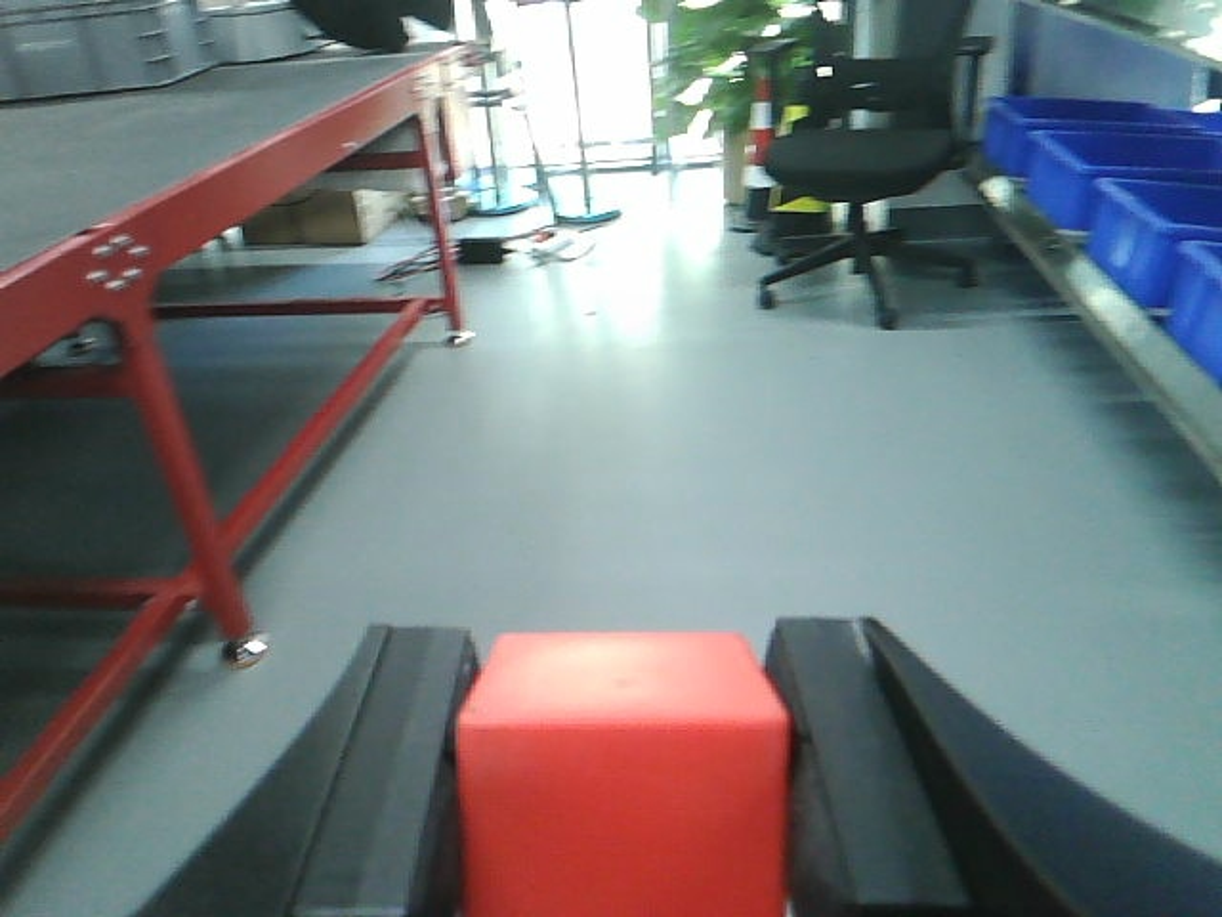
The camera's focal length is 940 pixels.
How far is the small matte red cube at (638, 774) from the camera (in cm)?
9.1
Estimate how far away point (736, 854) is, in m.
0.09
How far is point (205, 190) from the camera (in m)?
1.51
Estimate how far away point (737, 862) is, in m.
0.09
